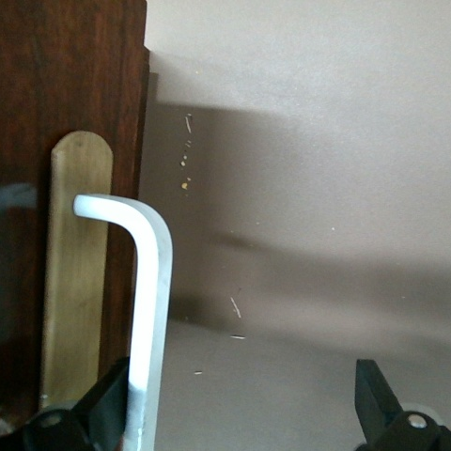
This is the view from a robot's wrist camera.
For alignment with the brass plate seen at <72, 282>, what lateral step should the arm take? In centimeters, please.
Left: 7.0 cm.
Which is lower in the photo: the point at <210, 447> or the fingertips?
The point at <210, 447>.
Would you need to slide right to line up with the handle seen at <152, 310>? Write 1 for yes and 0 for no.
0
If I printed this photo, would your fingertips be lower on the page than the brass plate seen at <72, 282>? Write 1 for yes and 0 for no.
1.
